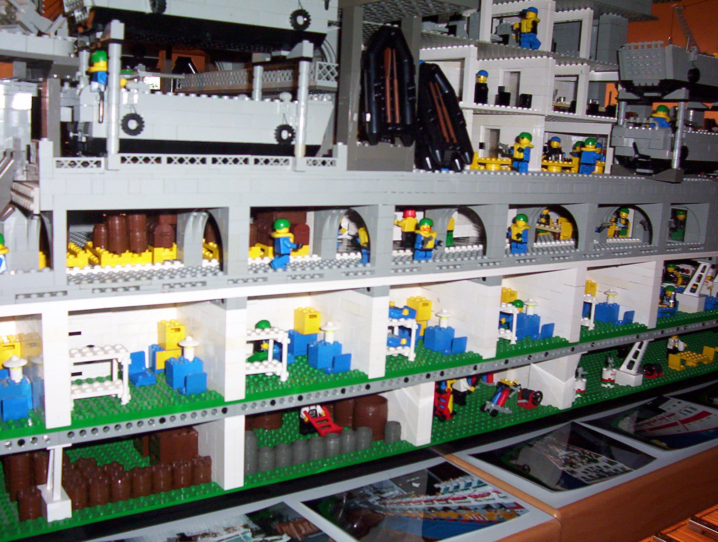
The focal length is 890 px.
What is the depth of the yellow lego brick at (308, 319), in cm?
78.5
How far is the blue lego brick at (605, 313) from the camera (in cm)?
96.4
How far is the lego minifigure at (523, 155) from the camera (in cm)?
83.5
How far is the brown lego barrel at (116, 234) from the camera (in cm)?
67.3
